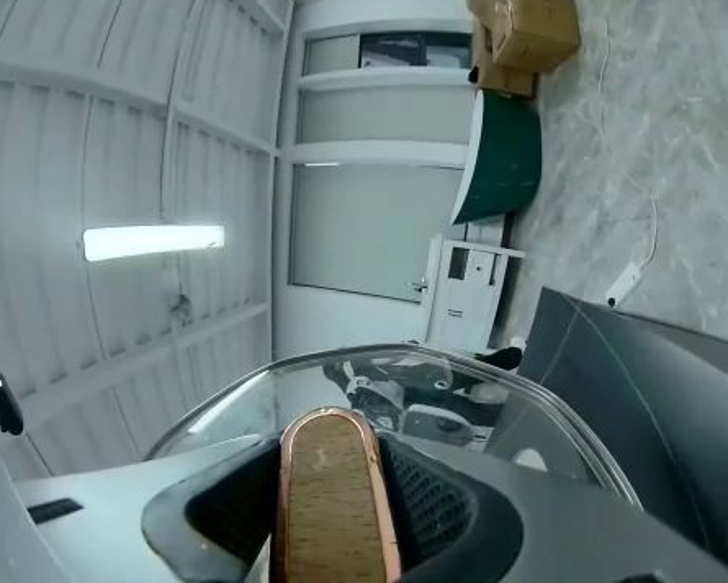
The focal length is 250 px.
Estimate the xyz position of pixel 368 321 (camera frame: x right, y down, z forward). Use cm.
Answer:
(6.3, 36.7, 301.0)

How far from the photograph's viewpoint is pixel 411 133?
8.491 ft

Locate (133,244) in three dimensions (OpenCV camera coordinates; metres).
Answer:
(-1.383, -0.321, 1.134)

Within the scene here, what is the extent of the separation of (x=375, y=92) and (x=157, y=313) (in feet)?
10.776

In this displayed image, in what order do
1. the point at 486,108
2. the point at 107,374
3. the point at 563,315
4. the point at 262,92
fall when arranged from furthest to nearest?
the point at 262,92 > the point at 486,108 > the point at 107,374 > the point at 563,315

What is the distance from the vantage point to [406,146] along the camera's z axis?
251.6 centimetres

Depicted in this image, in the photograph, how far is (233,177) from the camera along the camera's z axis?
93.07 inches

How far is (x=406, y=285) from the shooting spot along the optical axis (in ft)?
9.550

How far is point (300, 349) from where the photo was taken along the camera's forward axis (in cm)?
329.0

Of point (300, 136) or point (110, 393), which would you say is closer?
point (110, 393)

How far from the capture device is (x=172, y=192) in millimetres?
1671

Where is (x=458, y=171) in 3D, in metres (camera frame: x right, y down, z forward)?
(1.056, -1.328, 2.581)

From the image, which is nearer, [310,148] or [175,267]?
[175,267]

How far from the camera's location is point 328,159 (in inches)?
108.56

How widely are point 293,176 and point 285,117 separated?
0.785 meters

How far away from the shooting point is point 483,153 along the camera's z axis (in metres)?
1.769

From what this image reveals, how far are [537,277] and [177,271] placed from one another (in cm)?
271.7

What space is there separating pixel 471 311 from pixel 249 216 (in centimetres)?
262.4

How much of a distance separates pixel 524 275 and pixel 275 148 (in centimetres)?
300.4

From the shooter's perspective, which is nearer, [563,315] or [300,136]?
[563,315]

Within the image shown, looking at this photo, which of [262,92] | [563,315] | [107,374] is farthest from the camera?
[262,92]

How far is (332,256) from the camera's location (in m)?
3.062

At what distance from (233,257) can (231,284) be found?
29.9cm
